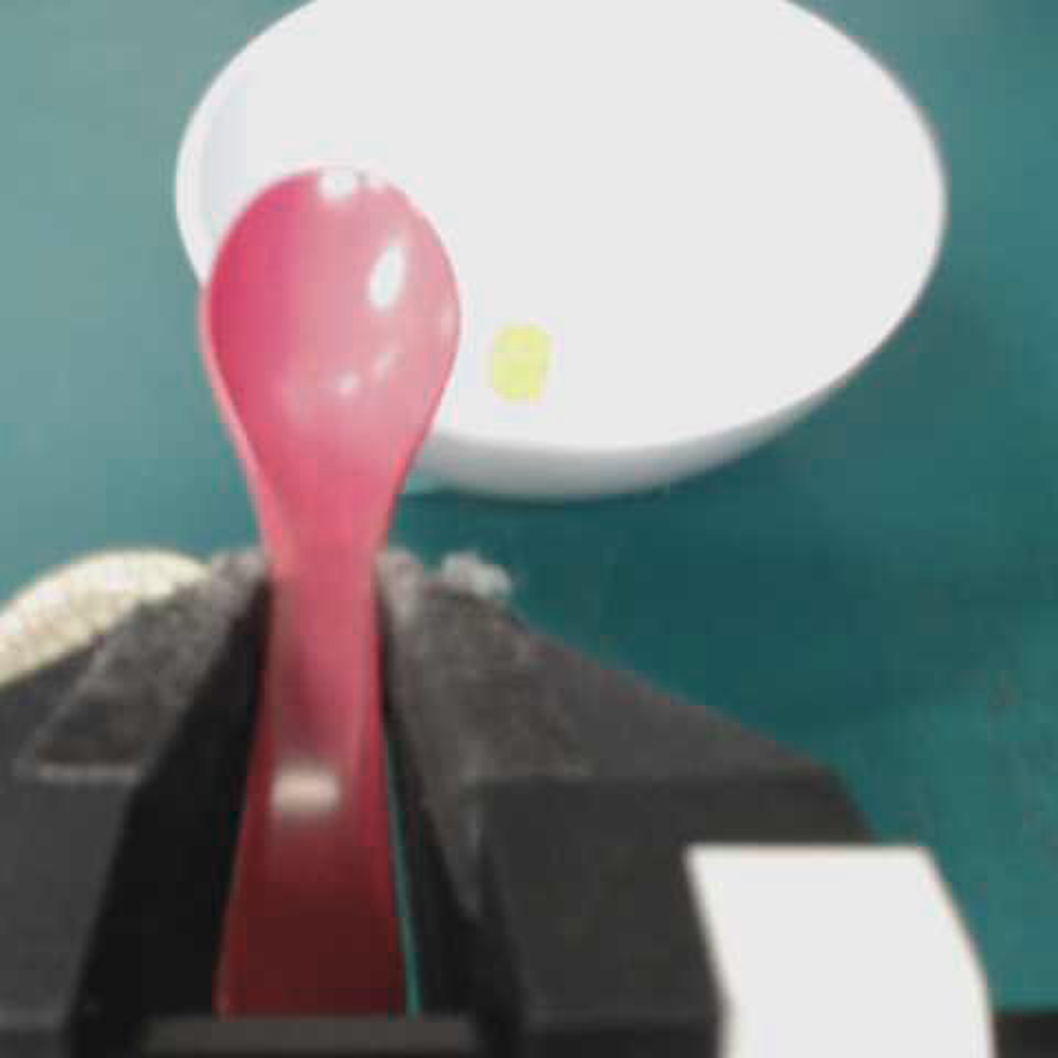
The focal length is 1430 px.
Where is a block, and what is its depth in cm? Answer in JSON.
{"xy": [523, 360], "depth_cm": 31.3}
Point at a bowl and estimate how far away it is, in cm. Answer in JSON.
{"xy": [640, 153], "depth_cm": 35.2}
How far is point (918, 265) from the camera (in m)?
0.27
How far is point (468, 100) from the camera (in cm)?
34.9
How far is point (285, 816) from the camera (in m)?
0.16
